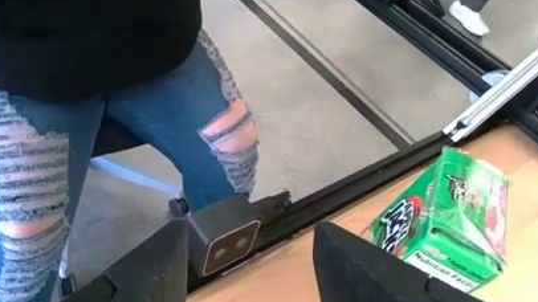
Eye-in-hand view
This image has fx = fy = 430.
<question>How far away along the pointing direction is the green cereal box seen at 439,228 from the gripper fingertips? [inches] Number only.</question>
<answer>3.9</answer>
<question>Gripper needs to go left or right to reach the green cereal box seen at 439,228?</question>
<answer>right</answer>
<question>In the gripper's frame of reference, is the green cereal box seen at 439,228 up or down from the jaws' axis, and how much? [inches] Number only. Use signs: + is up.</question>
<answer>-2.0</answer>
